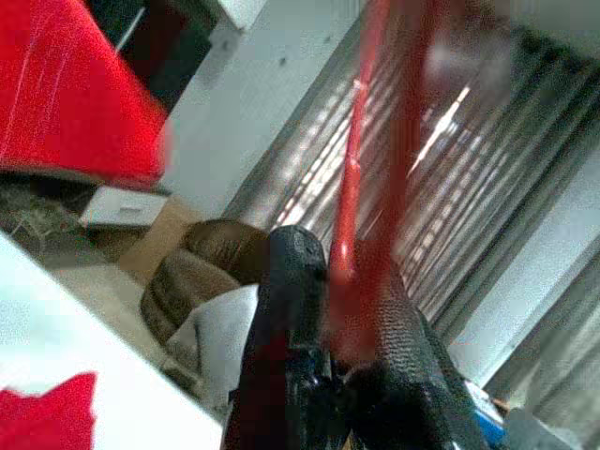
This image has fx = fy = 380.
Q1. What is the depth value of pixel (x=347, y=431)?
A1. 63 millimetres.

Q2. Do you think pixel (x=281, y=232) or pixel (x=351, y=412) is closer to the camera?
A2. Pixel (x=351, y=412).

Q3. how far away is pixel (x=399, y=80) from the camera in this shot
A3. 80 millimetres.

Q4. What's the length of the vector from pixel (x=281, y=232) to pixel (x=351, y=412)?
A4. 44 millimetres.

Q5. Say the depth of pixel (x=416, y=78).
A5. 78 millimetres.

